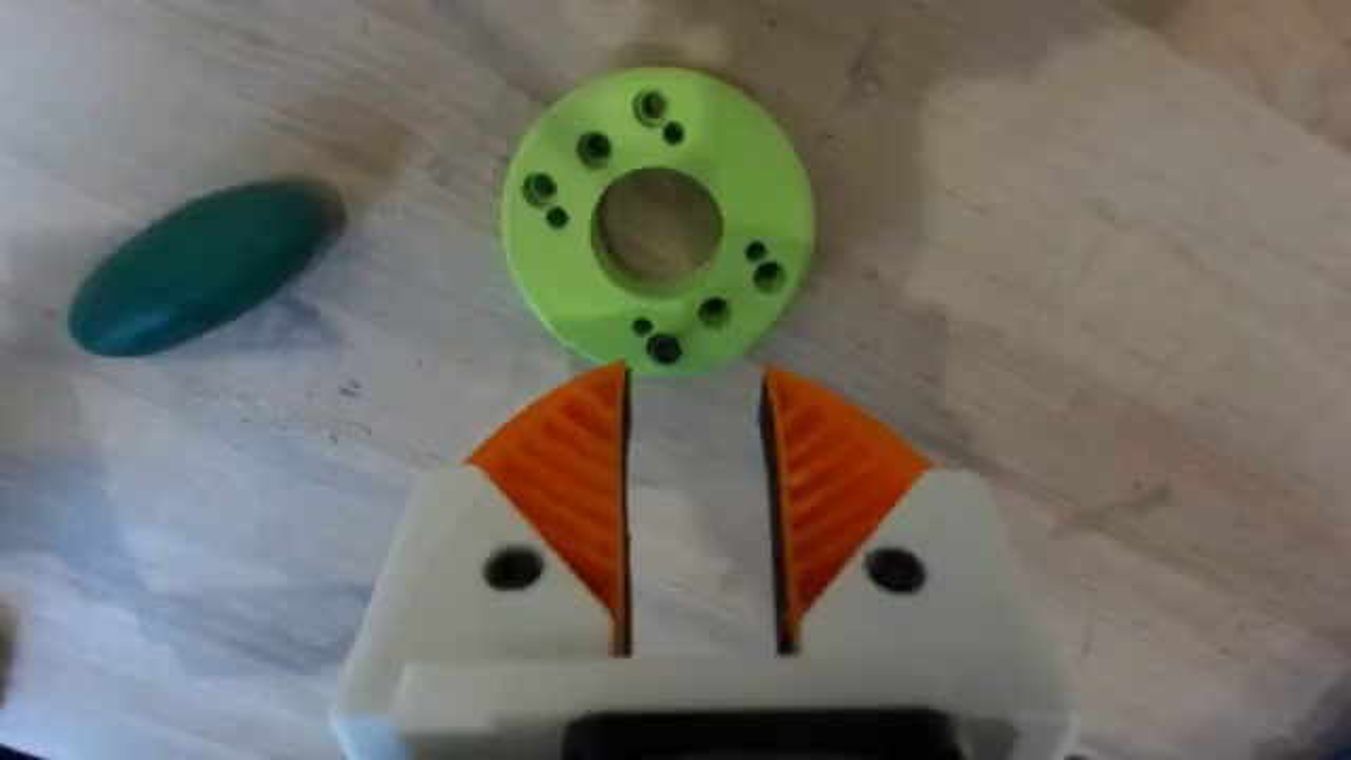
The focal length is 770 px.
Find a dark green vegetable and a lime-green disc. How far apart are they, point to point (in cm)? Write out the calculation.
Dark green vegetable: at (205, 267), depth ≈ 21.6 cm
Lime-green disc: at (657, 218), depth ≈ 23.2 cm
Offset in the image plane ≈ 12.7 cm
Depth offset = 23.2 - 21.6 = 1.6 cm
Total distance = √(offset in the image plane² + depth offset²) = √(12.7² + 1.6²) = 12.8 cm
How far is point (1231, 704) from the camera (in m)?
0.309
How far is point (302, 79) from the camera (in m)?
0.221
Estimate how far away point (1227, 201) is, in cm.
22.9
